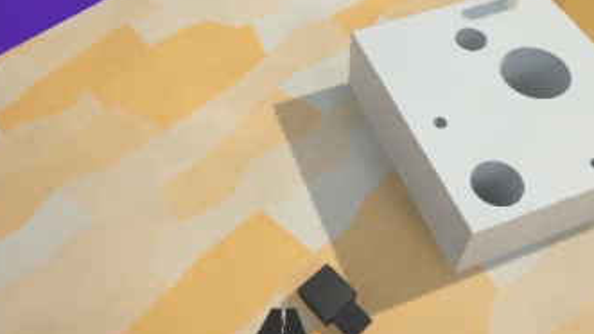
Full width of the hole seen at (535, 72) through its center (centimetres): 3.4
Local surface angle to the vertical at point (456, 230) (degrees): 0
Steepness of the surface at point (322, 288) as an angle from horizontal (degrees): 1
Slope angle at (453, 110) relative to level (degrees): 1
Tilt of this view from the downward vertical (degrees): 33
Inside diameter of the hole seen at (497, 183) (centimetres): 2.2
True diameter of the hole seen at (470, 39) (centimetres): 1.7
